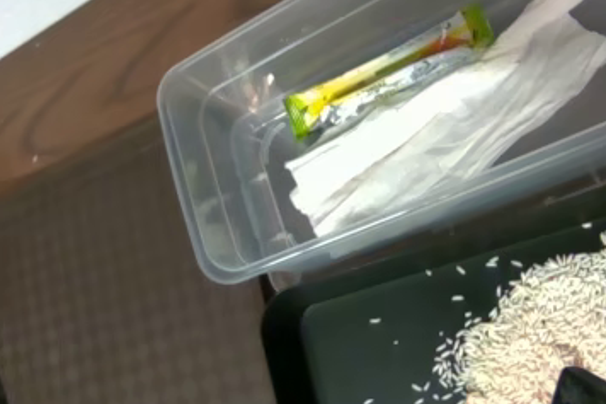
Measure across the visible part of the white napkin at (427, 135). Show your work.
True size ≈ 19.5 cm
Endpoints: (310, 220), (581, 25)
Size in pixels = √((581 − 310)² + (220 − 25)²) = 334 px
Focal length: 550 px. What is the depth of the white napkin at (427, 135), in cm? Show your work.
Depth = focal length × true size / size in pixels = 550 × 19.5 / 334 = 32.1 cm
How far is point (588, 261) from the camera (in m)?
0.305
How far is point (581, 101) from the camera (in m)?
0.317
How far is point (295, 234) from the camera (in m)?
0.371
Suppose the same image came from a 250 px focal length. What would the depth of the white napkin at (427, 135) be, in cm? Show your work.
Depth = focal length × true size / size in pixels = 250 × 19.5 / 334 = 14.6 cm
